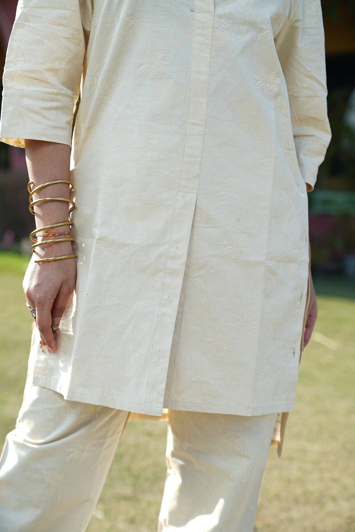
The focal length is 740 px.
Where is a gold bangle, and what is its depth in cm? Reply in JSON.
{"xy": [50, 199], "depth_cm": 108.3}
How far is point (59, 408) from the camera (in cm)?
110.1
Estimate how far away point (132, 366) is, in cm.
108.2
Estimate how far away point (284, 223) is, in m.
1.153
